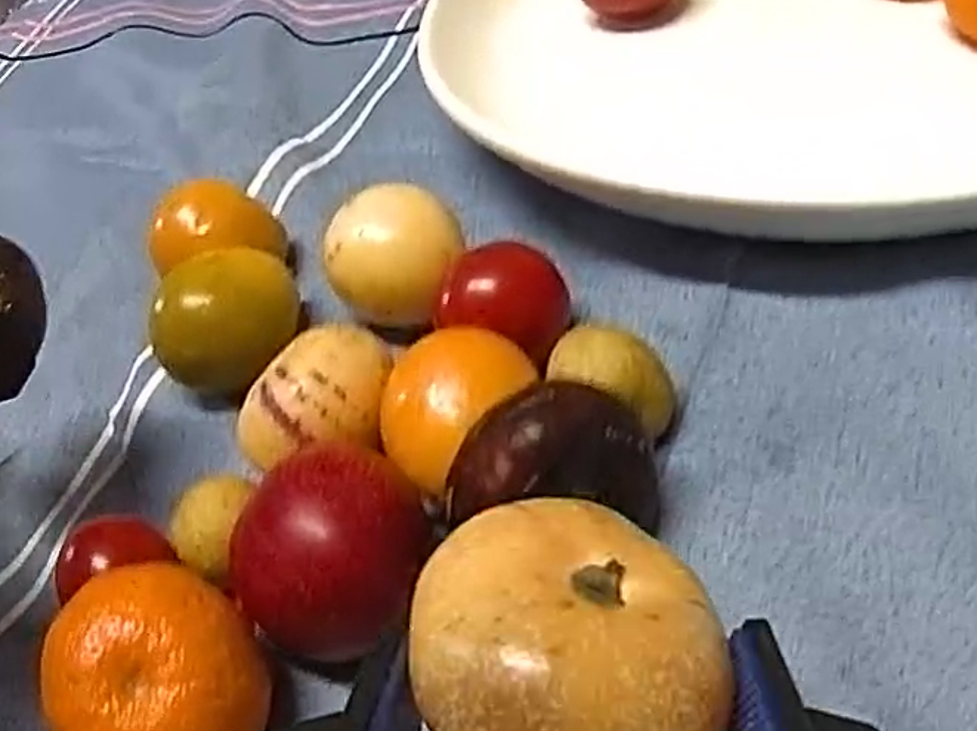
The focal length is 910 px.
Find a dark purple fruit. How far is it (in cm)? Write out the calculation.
Position in the image: (555, 442)
Endpoints: (458, 451), (653, 458)
Apparent size = √((653 − 458)² + (458 − 451)²) = 195 px
Real size ≈ 3.5 cm
Distance = focal length × real size ÷ apparent size = 910 × 3.5 ÷ 195 = 16.3 cm
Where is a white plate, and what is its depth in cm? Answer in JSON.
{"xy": [832, 108], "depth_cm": 26.1}
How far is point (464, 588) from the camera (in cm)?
10.7
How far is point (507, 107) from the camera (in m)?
0.276
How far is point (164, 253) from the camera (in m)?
0.242
